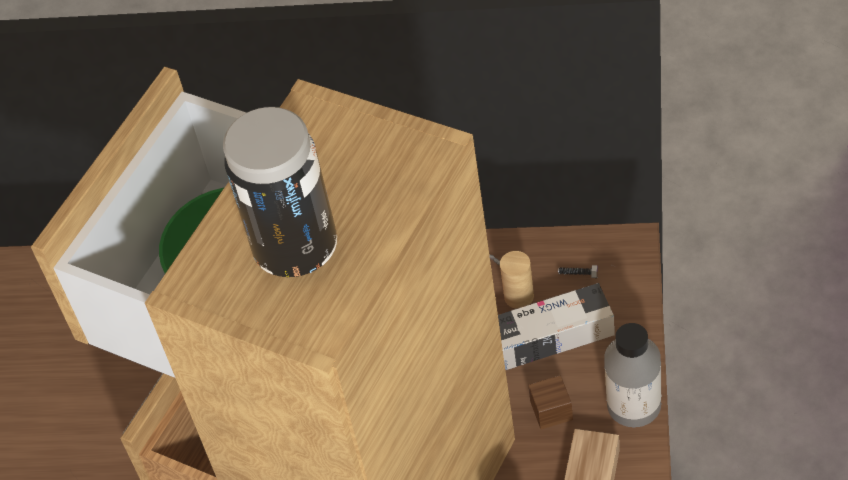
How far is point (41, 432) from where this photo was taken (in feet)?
5.992

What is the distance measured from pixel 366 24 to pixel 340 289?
26.67 inches

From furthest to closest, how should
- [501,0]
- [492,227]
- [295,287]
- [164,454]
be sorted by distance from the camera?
[492,227]
[501,0]
[164,454]
[295,287]

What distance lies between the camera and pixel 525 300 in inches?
72.52

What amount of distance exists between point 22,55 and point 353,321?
84.6 centimetres

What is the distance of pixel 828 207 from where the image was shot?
2898 millimetres

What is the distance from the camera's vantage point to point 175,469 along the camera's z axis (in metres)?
1.643

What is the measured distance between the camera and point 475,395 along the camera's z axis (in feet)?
5.261

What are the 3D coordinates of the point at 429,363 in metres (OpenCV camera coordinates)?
(0.004, 0.099, 1.467)

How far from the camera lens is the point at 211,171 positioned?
158.2 centimetres

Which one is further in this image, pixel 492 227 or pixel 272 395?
pixel 492 227

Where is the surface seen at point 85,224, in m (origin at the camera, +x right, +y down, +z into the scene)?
(-0.268, -0.012, 1.443)

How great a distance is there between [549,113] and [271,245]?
0.809 meters

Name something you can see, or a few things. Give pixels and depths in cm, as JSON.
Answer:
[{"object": "cylinder", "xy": [517, 279], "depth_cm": 181.0}, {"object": "bottle", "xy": [633, 377], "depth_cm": 168.6}]

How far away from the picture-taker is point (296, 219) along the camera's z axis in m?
1.283

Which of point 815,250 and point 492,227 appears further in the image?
point 815,250

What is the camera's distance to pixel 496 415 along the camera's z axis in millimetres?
1680

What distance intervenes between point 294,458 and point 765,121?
1752 millimetres
